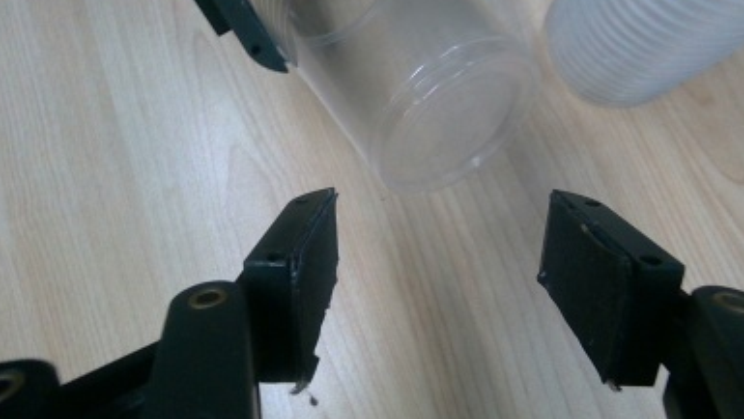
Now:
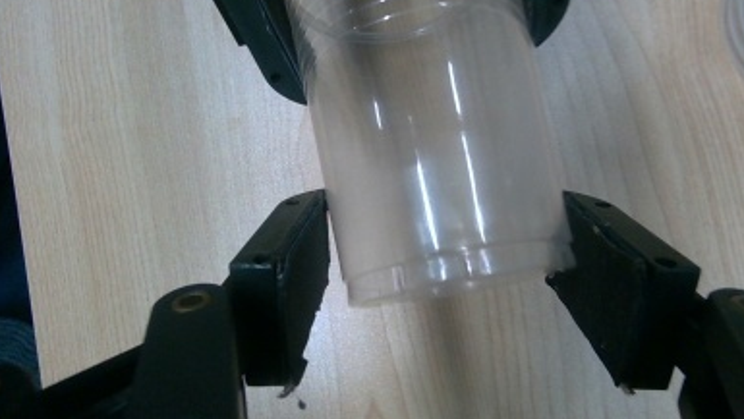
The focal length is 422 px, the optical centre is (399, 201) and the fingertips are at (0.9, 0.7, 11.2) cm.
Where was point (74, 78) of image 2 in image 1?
[17, 176]
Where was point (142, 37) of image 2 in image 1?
[77, 133]
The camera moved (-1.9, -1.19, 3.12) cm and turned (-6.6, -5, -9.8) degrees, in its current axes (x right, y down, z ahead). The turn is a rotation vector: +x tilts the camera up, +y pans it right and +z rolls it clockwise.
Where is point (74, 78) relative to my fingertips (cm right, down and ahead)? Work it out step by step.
Same point in image 1: (17, 176)
Lens distortion: small
Without the rotation = (17, 176) rotated by (6.6, 5, 9.8) degrees = (85, 71)
Disparity in x = 85 - 74 = 11 px
Pixels from centre = 85 - 399 = -314 px
Depth = (focal length · move right - pixels from centre · move ahead) / disparity = (422 · (-1.9) - (-314) · 3.12) / 11 = (-801.8 - (-979.68)) / 11 = 177.88 / 11 = 16.2 cm
Right of the camera = (x - centre x) · depth / focal length = (74 - 399) · 16.2 / 422 = -12.5 cm
Down from the camera = (y - centre y) · depth / focal length = (78 - 201) · 16.2 / 422 = -4.7 cm
Offset = (right, down, depth) - fingertips = (-12.5, -4.7, 16.2) - (0.9, 0.7, 11.2) = (-13.4, -5.4, 5.0) cm
Between the fingers? no
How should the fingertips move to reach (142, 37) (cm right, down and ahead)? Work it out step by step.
Same point in image 1: (77, 133)
Lens distortion: small
Without the rotation = (77, 133) rotated by (6.6, 5, 9.8) degrees = (142, 38)
Disparity in y = 38 - 37 = 1 px, too small to triangulate
Estimated depth ≈ 16.6 cm
Right of the camera ≈ -10.2 cm
Down from the camera ≈ -6.6 cm
Offset = (right, down, depth) - fingertips = (-10.2, -6.6, 16.6) - (0.9, 0.7, 11.2) = (-11.1, -7.3, 5.4) cm
Between the fingers? no
